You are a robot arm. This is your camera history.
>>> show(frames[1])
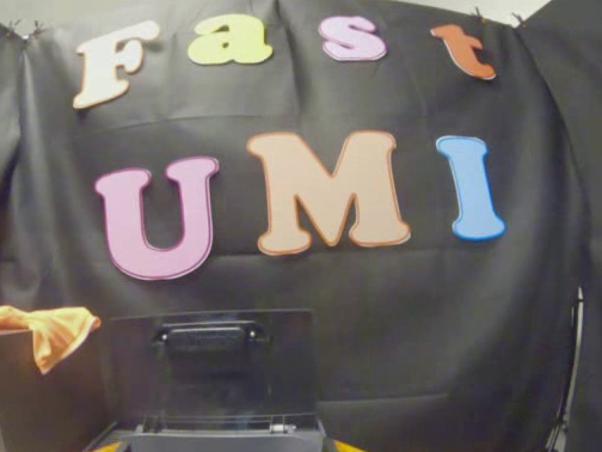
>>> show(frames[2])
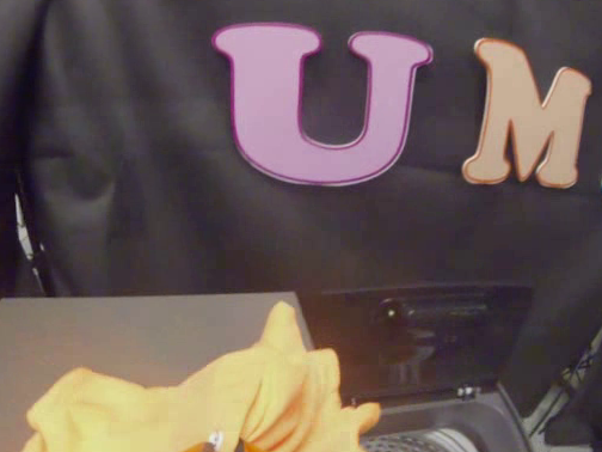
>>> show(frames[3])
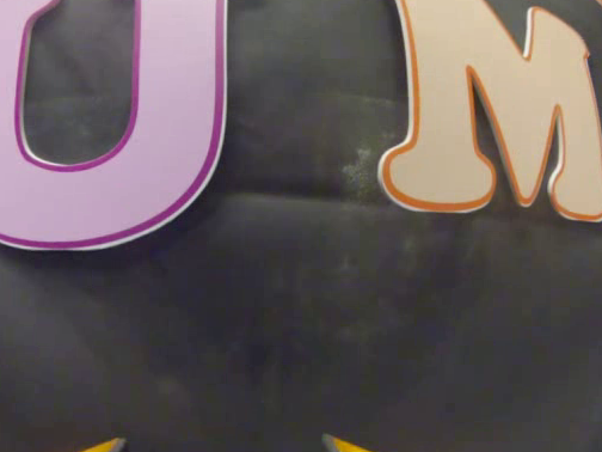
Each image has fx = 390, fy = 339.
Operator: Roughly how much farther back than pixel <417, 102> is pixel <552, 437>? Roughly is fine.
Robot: 10 cm
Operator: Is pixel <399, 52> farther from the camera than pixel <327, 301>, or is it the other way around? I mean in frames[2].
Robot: pixel <399, 52>
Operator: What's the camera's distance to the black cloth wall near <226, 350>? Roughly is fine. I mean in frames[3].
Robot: 28 cm
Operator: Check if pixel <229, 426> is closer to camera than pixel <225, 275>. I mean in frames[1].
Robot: yes
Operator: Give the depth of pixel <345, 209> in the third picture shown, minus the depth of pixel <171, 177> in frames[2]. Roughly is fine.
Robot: -33 cm
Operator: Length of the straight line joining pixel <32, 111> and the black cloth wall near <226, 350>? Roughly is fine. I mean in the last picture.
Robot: 27 cm
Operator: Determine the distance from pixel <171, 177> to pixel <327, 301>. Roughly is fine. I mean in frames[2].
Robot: 35 cm
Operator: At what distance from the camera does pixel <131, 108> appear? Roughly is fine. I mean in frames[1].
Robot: 91 cm
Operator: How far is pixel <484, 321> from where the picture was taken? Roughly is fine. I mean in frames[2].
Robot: 52 cm
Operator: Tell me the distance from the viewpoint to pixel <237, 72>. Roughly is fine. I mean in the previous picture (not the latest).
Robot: 55 cm
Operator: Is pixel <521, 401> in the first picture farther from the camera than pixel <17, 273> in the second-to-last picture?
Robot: yes
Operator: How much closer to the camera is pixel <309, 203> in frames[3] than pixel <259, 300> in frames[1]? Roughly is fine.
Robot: 54 cm
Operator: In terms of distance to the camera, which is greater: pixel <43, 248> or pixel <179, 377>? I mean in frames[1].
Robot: pixel <43, 248>
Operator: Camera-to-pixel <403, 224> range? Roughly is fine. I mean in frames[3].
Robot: 29 cm
